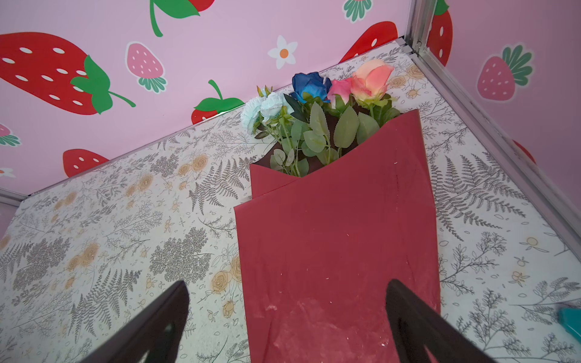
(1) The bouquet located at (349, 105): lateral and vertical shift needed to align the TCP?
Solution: right by 0.115 m, up by 0.031 m
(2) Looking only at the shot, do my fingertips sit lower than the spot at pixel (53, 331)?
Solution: no
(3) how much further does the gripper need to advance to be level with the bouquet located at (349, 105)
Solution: around 0.310 m
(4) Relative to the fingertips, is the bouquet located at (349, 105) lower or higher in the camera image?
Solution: higher
